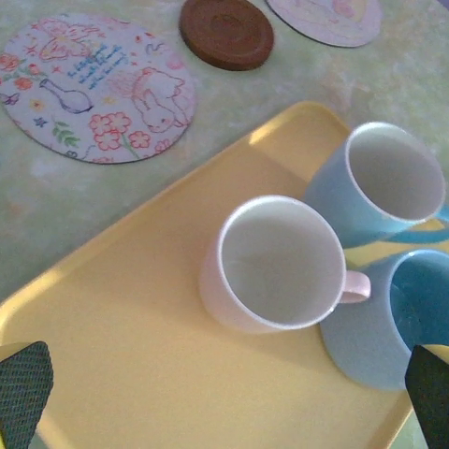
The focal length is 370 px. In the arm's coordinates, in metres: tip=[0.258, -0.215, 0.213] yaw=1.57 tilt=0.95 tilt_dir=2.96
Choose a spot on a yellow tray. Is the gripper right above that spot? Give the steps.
Yellow tray: pixel (151, 376)
Spot straight below the gripper: (161, 369)
Error right in the picture ≈ -0.007 m
Error up in the picture ≈ -0.005 m
Picture right, in the arm's axes = (cos(yaw), sin(yaw)) = (cos(1.57), sin(1.57)) = (0.001, 1.000)
Picture up, in the arm's axes = (-sin(yaw), cos(yaw)) = (-1.000, 0.001)
Move = error right * picture right + error up * picture up = -0.007 * (0.001, 1.000) + (-0.005) * (-1.000, 0.001) = (0.005, -0.007) m
Goal = tip + move = (0.258, -0.215) + (0.005, -0.007) = (0.263, -0.222) m
Distance to move = sqrt(0.005^2 + (-0.007)^2) = 0.009 m
Lined up (within 0.02 m)? 0.009 < 0.02, so yes
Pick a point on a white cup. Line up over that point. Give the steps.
White cup: pixel (273, 276)
Spot straight below the gripper: (161, 369)
Error right in the picture ≈ 0.081 m
Error up in the picture ≈ 0.070 m
Picture right, in the arm's axes = (cos(yaw), sin(yaw)) = (cos(1.57), sin(1.57)) = (0.001, 1.000)
Picture up, in the arm's axes = (-sin(yaw), cos(yaw)) = (-1.000, 0.001)
Move = error right * picture right + error up * picture up = 0.081 * (0.001, 1.000) + 0.070 * (-1.000, 0.001) = (-0.070, 0.081) m
Goal = tip + move = (0.258, -0.215) + (-0.070, 0.081) = (0.188, -0.134) m
Distance to move = sqrt((-0.070)^2 + 0.081^2) = 0.107 m
Lined up to begin with (within 0.02 m)? 0.107 >= 0.02, so no
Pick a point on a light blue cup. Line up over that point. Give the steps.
Light blue cup: pixel (427, 299)
Spot straight below the gripper: (161, 369)
Error right in the picture ≈ 0.211 m
Error up in the picture ≈ 0.057 m
Picture right, in the arm's axes = (cos(yaw), sin(yaw)) = (cos(1.57), sin(1.57)) = (0.001, 1.000)
Picture up, in the arm's axes = (-sin(yaw), cos(yaw)) = (-1.000, 0.001)
Move = error right * picture right + error up * picture up = 0.211 * (0.001, 1.000) + 0.057 * (-1.000, 0.001) = (-0.057, 0.211) m
Goal = tip + move = (0.258, -0.215) + (-0.057, 0.211) = (0.201, -0.004) m
Distance to move = sqrt((-0.057)^2 + 0.211^2) = 0.219 m
Lined up to begin with (within 0.02 m)? 0.219 >= 0.02, so no
